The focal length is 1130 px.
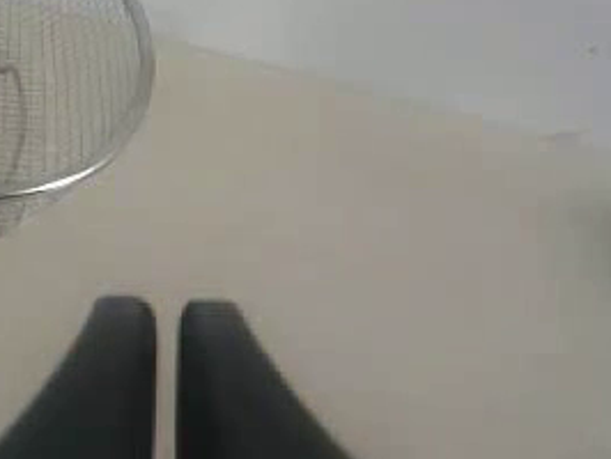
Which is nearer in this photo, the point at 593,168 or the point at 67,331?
the point at 67,331

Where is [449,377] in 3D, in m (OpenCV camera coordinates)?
(0.061, 0.063, 0.505)

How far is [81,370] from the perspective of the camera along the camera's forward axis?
95 millimetres

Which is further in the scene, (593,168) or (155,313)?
(593,168)

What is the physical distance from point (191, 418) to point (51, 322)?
1.187 ft

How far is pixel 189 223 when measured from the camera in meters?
0.527

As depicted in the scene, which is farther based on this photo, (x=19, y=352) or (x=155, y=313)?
(x=19, y=352)

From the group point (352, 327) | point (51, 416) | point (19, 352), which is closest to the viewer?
point (51, 416)

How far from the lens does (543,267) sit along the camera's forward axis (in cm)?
61.7

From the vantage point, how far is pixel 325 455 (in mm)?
85

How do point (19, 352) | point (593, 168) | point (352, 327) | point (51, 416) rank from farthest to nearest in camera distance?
point (593, 168)
point (352, 327)
point (19, 352)
point (51, 416)

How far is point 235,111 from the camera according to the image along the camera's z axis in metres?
0.634

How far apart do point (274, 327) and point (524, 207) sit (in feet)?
0.756

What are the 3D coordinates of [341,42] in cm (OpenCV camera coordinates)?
(2.2, -11.4, 68.9)

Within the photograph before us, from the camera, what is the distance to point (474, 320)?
0.549m

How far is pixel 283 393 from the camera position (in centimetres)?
9.2

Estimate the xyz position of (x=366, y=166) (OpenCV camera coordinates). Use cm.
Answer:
(3.4, -3.5, 63.6)

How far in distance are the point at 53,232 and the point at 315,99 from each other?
24.5 centimetres

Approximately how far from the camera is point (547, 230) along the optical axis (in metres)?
0.652

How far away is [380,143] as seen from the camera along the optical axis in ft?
2.188

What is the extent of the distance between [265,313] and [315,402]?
0.052m

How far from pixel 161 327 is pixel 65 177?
13.29 inches

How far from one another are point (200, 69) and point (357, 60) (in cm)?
10.1
